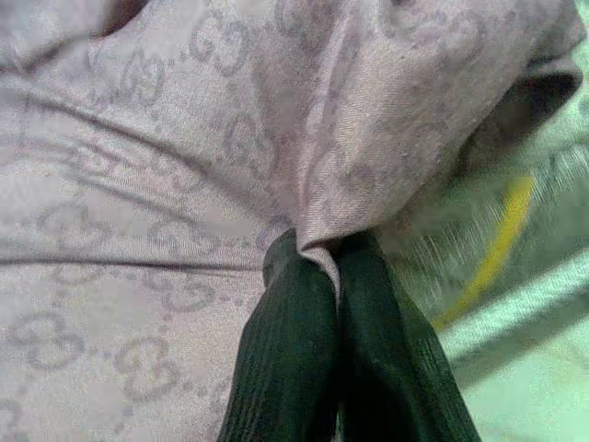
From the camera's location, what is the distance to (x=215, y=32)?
85 millimetres

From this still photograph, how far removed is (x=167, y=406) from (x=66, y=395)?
23 mm

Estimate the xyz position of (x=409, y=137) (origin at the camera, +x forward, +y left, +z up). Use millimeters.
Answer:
(65, -20, 14)

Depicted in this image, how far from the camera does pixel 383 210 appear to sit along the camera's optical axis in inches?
2.70

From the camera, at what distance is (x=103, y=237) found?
4.00 inches

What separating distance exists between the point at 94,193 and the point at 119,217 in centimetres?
1.0

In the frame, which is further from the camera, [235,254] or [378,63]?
[235,254]

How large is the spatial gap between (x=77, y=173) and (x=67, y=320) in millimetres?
40

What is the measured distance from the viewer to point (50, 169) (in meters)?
0.108

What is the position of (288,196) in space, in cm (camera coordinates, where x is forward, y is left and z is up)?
(9.5, 0.2, 0.6)

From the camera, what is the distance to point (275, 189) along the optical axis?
0.096m

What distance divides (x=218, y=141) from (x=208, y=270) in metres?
0.036

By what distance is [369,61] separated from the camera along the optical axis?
0.205 ft

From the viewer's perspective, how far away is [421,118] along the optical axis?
0.211 feet

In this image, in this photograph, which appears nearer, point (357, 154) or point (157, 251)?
point (357, 154)

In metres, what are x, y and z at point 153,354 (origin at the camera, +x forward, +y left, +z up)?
(0.091, 0.034, -0.033)

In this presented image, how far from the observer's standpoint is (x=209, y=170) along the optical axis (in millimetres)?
100

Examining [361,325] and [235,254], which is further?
[235,254]

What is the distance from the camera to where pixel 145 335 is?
9.3 cm
